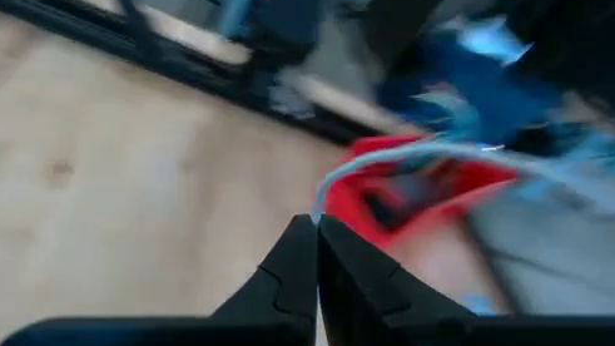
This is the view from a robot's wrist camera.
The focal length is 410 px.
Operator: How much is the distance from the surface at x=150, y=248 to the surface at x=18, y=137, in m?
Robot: The estimated distance from the surface at x=18, y=137 to the surface at x=150, y=248 is 0.148 m.
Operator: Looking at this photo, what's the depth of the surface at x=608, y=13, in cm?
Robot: The surface at x=608, y=13 has a depth from the camera of 13.0 cm.
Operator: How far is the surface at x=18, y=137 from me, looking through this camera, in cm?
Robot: The estimated depth of the surface at x=18, y=137 from the camera is 32.2 cm.
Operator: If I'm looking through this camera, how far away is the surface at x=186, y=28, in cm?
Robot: The surface at x=186, y=28 is at a depth of 59.9 cm.
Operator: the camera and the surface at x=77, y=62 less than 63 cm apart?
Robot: Yes
